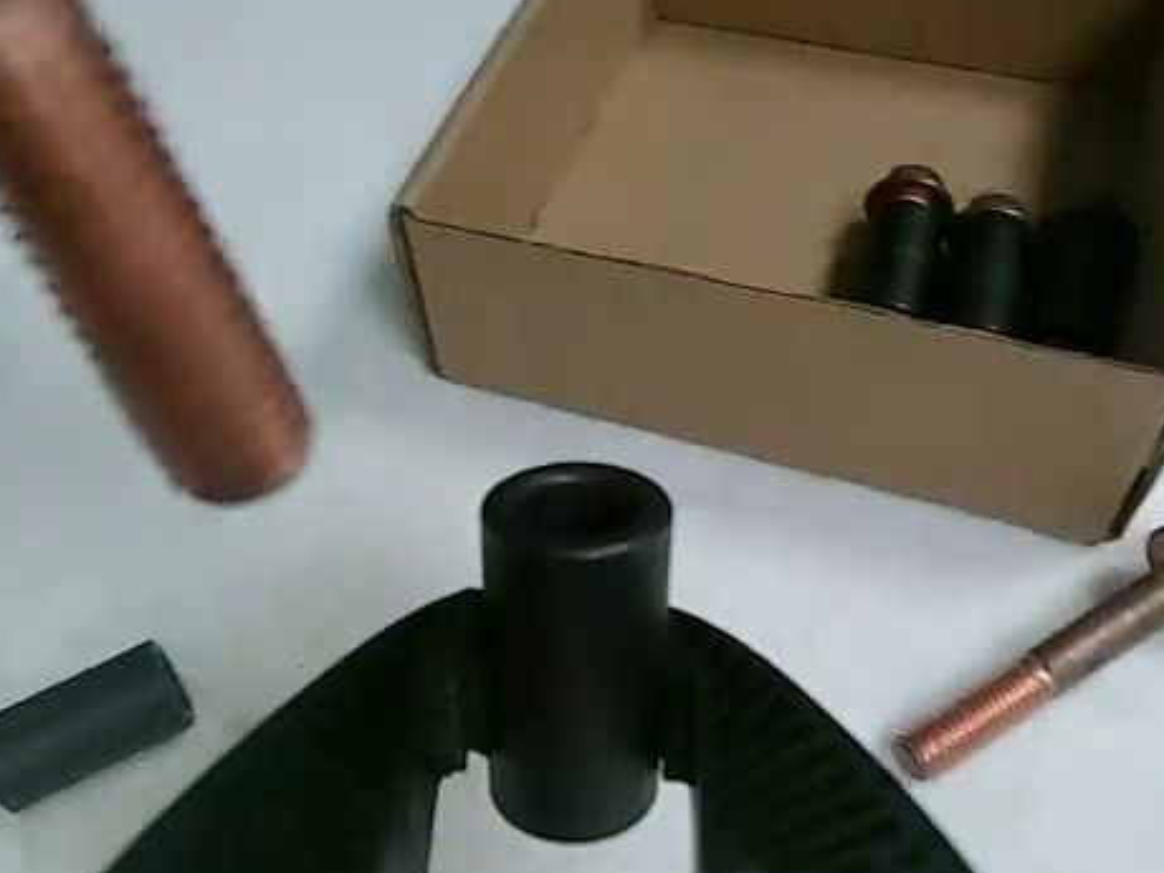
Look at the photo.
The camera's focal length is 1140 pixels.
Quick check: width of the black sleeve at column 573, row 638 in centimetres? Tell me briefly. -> 1.8 cm or so.
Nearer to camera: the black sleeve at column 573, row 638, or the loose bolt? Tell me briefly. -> The black sleeve, it seems.
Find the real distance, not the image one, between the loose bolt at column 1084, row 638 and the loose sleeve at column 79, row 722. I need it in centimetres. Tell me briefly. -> Roughly 18.0 cm in a straight line.
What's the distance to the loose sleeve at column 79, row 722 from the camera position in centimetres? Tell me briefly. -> Estimated at 20.0 cm.
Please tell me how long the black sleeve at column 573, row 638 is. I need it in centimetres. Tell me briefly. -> around 4.2 cm
